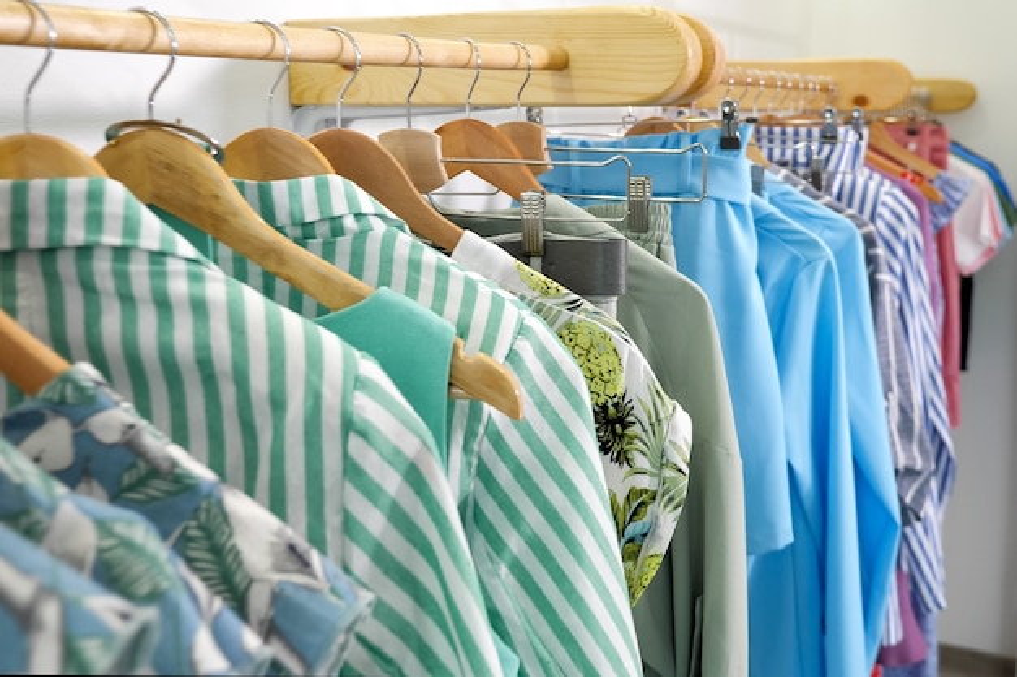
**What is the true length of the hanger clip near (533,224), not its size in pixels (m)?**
0.053

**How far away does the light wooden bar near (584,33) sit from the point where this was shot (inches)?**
57.5

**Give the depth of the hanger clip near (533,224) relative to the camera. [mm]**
1295

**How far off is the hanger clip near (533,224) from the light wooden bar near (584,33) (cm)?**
23.1

